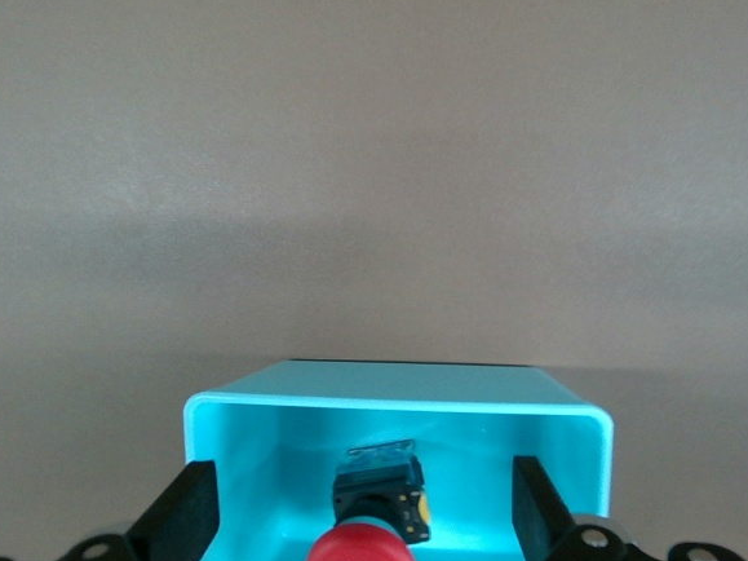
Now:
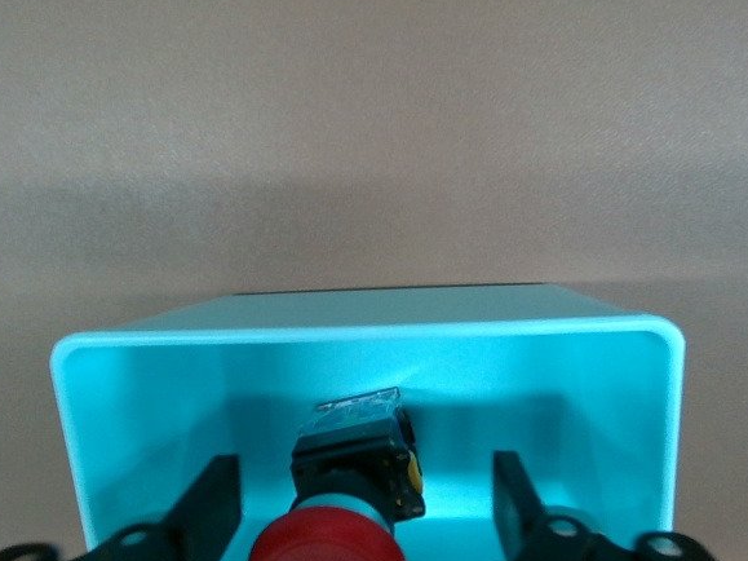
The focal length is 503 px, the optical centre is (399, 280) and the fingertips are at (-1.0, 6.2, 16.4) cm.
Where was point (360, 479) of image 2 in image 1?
[384, 508]
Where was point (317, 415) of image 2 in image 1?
[349, 458]
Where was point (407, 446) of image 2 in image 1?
[419, 486]
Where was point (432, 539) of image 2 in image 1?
out of view
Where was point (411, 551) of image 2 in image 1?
out of view
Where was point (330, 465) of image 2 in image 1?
[361, 497]
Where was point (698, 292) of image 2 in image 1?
[647, 382]
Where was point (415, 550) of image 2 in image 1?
out of view
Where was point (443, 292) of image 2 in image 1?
[452, 368]
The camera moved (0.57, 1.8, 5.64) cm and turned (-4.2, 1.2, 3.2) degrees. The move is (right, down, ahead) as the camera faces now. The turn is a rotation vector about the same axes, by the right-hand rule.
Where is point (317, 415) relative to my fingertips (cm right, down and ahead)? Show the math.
Match in image 1: (349, 458)
Lens distortion: small
With the camera's turn undone = (349, 458) rotated by (4.2, -1.2, -3.2) degrees = (348, 421)
Shift in x = 348 − 317 = 31 px
Pixels from centre = 348 − 399 = -51 px
Depth = (focal length × move right − pixels from centre × move ahead) / shift = (503 × 0.57 − (-51) × 5.64) / 31 = (286.71 − (-287.64)) / 31 = 574.35 / 31 = 18.5 cm
Right of the camera = (x − centre x) × depth / focal length = (317 − 399) × 18.5 / 503 = -3.0 cm
Down from the camera = (y − centre y) × depth / focal length = (415 − 280) × 18.5 / 503 = 5.0 cm
Offset = (right, down, depth) − fingertips = (-3.0, 5.0, 18.5) − (-1.0, 6.2, 16.4) = (-2.0, -1.2, 2.1) cm
Would the fingertips close on that exact spot? no
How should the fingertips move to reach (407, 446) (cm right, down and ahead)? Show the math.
Match in image 1: (419, 486)
Lens distortion: small
With the camera's turn undone = (419, 486) rotated by (4.2, -1.2, -3.2) degrees = (418, 443)
Shift in x = 418 − 407 = 11 px
Pixels from centre = 418 − 399 = 19 px
Depth = (focal length × move right − pixels from centre × move ahead) / shift = (503 × 0.57 − 19 × 5.64) / 11 = (286.71 − 107.16) / 11 = 179.55 / 11 = 16.3 cm
Right of the camera = (x − centre x) × depth / focal length = (407 − 399) × 16.3 / 503 = 0.3 cm
Down from the camera = (y − centre y) × depth / focal length = (446 − 280) × 16.3 / 503 = 5.4 cm
Offset = (right, down, depth) − fingertips = (0.3, 5.4, 16.3) − (-1.0, 6.2, 16.4) = (1.3, -0.8, -0.1) cm
Would the fingertips close on that exact spot? yes
